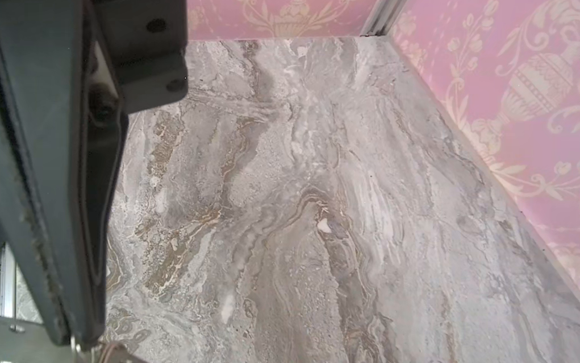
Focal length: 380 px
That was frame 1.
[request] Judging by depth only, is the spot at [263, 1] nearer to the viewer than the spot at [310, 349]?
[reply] No.
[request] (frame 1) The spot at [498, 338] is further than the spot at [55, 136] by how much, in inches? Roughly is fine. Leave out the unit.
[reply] 18
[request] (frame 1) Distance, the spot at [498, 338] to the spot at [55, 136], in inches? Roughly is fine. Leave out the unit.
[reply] 23
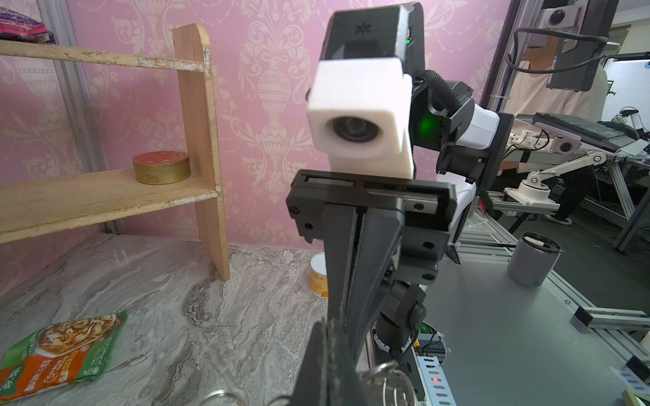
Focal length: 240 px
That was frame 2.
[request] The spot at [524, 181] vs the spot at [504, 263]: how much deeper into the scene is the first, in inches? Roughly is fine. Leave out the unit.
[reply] 14
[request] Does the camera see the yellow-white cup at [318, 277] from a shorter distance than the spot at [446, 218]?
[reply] No.
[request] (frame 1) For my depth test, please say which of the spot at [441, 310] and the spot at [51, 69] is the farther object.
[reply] spot at [441, 310]
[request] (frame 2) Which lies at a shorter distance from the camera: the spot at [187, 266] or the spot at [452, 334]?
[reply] spot at [452, 334]
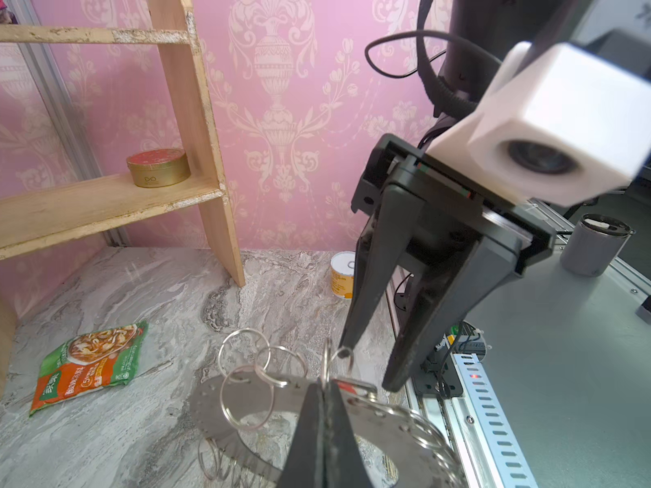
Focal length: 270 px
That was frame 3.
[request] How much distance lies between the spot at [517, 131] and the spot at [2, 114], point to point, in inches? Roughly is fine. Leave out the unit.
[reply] 32
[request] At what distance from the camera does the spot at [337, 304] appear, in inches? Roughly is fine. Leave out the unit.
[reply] 22
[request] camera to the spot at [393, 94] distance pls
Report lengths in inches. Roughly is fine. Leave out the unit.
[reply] 23
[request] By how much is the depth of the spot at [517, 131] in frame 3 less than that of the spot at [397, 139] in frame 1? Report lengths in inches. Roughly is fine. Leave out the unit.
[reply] 25
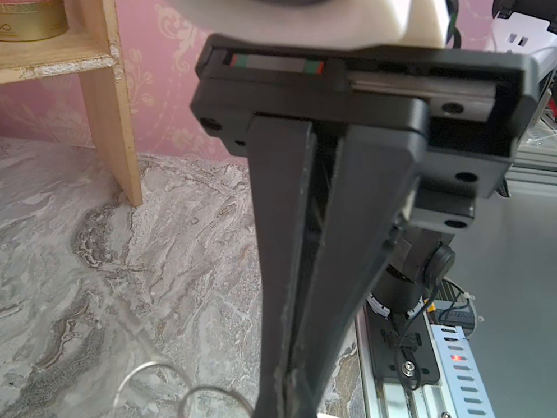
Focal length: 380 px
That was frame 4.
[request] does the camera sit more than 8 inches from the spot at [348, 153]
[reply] No.
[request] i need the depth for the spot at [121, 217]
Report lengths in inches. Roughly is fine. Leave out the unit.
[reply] 22
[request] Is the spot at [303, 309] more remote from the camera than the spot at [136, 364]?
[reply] No.
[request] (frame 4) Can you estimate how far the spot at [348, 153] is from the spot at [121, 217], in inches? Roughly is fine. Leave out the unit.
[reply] 20
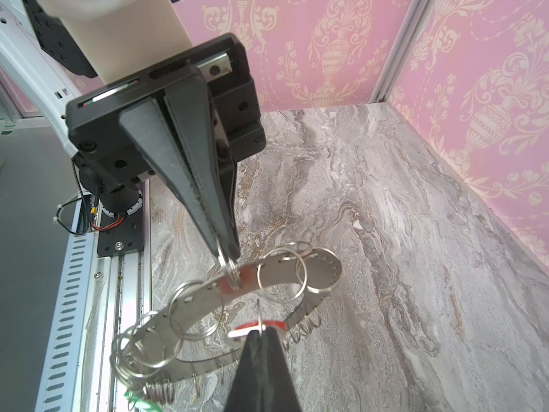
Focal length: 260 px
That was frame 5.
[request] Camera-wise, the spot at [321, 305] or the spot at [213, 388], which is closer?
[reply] spot at [213, 388]
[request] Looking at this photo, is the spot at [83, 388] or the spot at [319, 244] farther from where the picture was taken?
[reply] spot at [319, 244]
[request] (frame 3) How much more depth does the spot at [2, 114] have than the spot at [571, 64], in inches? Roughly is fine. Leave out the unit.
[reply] 17
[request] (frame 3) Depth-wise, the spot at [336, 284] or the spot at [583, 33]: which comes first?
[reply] spot at [583, 33]
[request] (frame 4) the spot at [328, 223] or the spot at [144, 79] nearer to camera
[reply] spot at [328, 223]
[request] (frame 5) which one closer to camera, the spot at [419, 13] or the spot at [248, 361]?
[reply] spot at [248, 361]
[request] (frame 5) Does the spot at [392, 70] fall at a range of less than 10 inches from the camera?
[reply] No.
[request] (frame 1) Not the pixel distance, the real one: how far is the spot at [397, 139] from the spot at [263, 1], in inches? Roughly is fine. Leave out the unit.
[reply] 14
